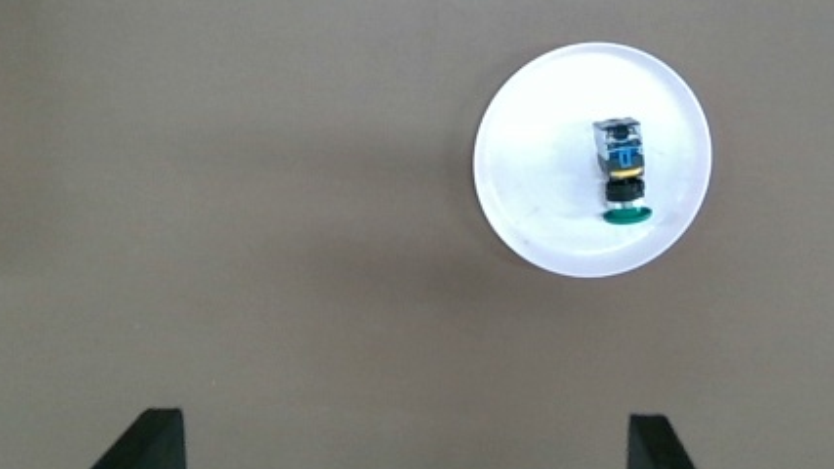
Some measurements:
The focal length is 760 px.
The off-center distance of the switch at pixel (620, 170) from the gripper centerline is 13.2 cm right.
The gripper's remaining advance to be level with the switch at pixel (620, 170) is 40.7 cm.
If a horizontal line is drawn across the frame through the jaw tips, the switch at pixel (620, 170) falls above it.
